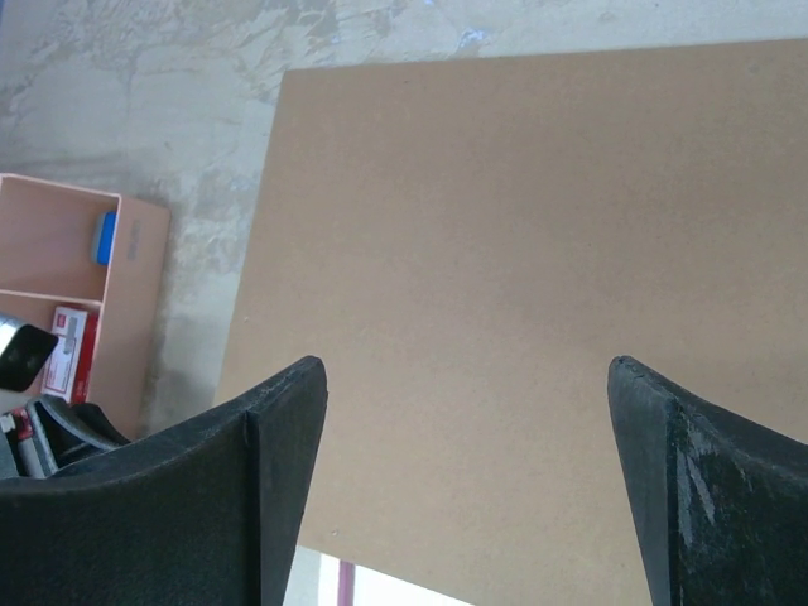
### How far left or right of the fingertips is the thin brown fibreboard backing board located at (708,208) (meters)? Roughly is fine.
0.12 m to the right

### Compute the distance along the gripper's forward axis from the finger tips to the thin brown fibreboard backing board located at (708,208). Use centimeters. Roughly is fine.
14 cm

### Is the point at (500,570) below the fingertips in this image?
yes

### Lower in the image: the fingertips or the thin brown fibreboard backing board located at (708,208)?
the fingertips

